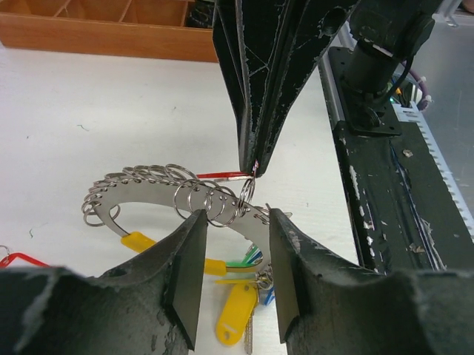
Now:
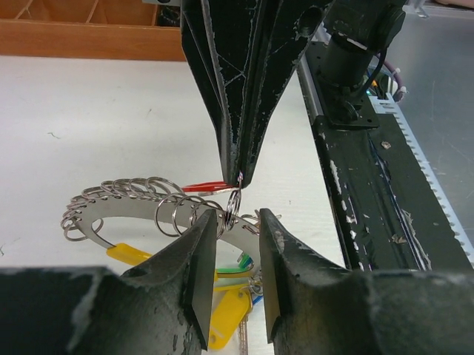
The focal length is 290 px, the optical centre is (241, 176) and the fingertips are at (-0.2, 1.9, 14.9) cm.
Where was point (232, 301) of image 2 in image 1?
[240, 294]
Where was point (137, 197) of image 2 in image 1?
[156, 181]
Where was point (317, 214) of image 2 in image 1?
[334, 218]
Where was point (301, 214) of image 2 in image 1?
[318, 217]
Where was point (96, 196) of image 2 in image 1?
[117, 179]
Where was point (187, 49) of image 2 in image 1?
[217, 43]
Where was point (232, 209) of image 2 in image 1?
[245, 197]
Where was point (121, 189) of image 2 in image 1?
[141, 173]
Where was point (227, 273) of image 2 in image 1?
[235, 267]
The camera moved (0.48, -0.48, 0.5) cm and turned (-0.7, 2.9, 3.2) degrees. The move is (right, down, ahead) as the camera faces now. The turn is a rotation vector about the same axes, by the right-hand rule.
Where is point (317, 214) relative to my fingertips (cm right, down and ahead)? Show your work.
In image 1: (334, 218)
Lens distortion: small
With the camera's turn undone = (334, 218) rotated by (0.7, -2.9, -3.2) degrees = (320, 209)
Disparity in y = 209 - 214 = -5 px, too small to triangulate
Depth by eye ≈ 29.9 cm
Right of the camera = (x - centre x) · depth / focal length = (317 - 241) · 29.9 / 290 = 7.8 cm
Down from the camera = (y - centre y) · depth / focal length = (214 - 176) · 29.9 / 290 = 3.9 cm
Offset = (right, down, depth) - fingertips = (7.8, 3.9, 29.9) - (-0.2, 1.9, 14.9) = (8.0, 2.0, 15.0) cm
Between the fingers? no
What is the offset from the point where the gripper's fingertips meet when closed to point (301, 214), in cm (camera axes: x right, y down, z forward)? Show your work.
In image 1: (318, 217)
Lens distortion: small
With the camera's turn undone = (318, 217) rotated by (0.7, -2.9, -3.2) degrees = (304, 209)
Disparity in y = 209 - 214 = -5 px, too small to triangulate
Depth by eye ≈ 29.7 cm
Right of the camera = (x - centre x) · depth / focal length = (301 - 241) · 29.7 / 290 = 6.1 cm
Down from the camera = (y - centre y) · depth / focal length = (214 - 176) · 29.7 / 290 = 3.9 cm
Offset = (right, down, depth) - fingertips = (6.1, 3.9, 29.7) - (-0.2, 1.9, 14.9) = (6.3, 2.0, 14.8) cm
Between the fingers? no
